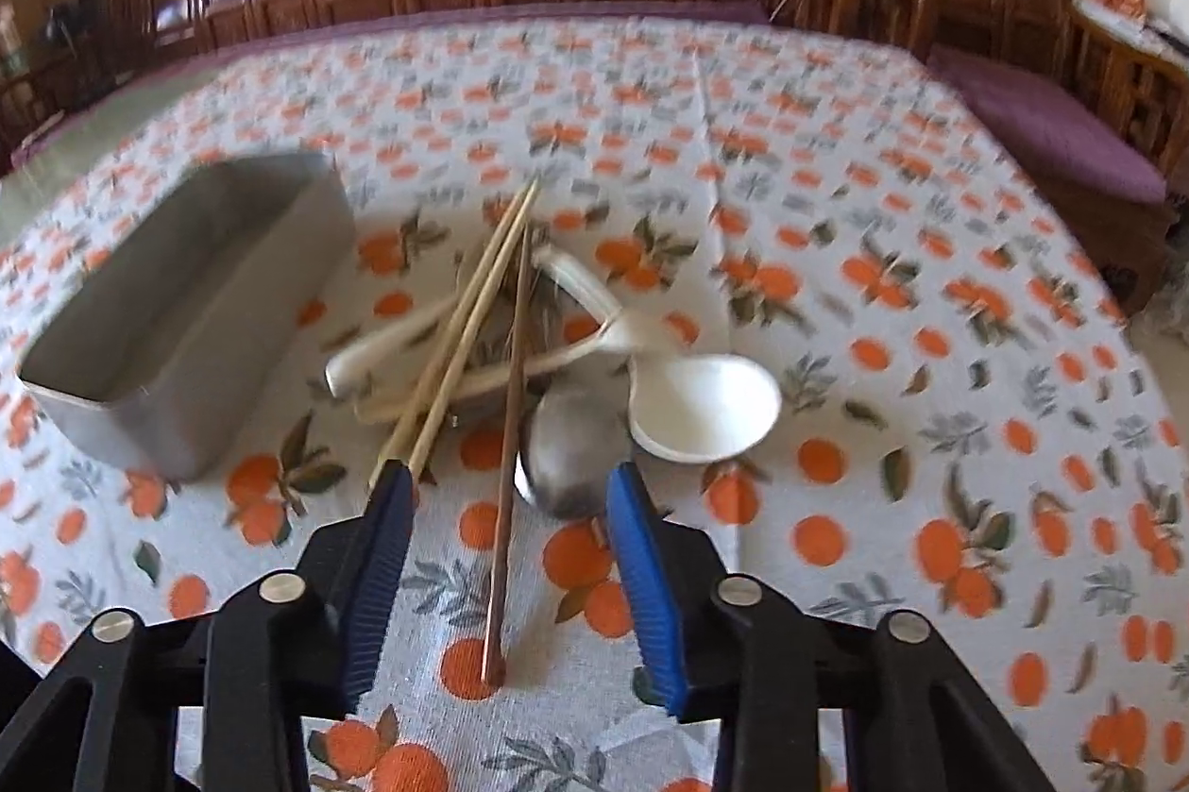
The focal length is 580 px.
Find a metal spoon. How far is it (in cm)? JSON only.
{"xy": [573, 438], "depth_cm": 20.7}
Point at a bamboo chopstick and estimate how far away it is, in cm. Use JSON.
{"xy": [495, 667], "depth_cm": 16.2}
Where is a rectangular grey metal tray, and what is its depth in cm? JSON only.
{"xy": [212, 310], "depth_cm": 22.5}
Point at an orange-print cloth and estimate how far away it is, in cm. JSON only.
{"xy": [973, 455], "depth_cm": 18.7}
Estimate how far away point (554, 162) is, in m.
0.389
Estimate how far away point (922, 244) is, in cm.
28.8
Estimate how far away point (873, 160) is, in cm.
36.2
